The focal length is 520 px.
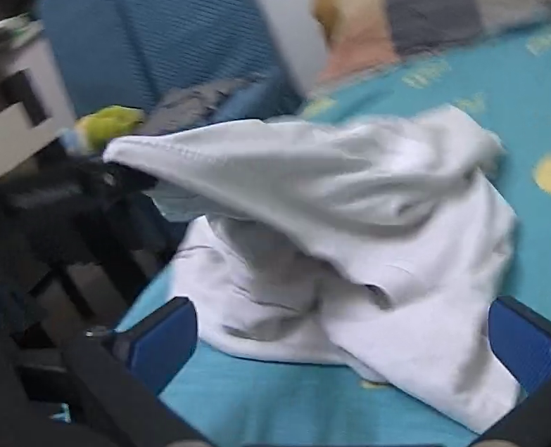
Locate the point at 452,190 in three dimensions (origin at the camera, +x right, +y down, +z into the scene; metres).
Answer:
(0.129, -0.023, 0.368)

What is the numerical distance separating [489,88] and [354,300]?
1.323 feet

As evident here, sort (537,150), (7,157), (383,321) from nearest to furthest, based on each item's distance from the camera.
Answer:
(383,321), (537,150), (7,157)

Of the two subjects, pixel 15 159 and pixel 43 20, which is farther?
pixel 43 20

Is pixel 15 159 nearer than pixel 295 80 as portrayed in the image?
Yes

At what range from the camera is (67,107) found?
1.676 meters

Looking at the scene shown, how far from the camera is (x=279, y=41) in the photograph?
1.334m

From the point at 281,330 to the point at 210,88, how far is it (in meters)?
0.984

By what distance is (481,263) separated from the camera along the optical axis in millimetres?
307

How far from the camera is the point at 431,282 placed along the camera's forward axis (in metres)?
0.302

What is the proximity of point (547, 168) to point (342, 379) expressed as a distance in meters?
0.250

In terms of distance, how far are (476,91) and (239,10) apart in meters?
0.859

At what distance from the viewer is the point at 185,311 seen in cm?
12.9

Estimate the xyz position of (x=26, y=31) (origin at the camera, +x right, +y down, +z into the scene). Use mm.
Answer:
(-936, -677, 1677)

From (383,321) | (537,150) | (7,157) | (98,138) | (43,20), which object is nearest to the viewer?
(383,321)

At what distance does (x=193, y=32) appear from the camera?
1.328 metres

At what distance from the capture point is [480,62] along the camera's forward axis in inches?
26.76

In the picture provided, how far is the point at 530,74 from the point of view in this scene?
56.8cm

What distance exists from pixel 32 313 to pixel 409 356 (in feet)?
3.989

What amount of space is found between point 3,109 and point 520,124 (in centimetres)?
79.9

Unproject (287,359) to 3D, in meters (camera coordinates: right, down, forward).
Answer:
(0.007, 0.090, 0.339)

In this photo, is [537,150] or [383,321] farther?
[537,150]

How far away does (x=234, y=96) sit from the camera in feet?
3.811
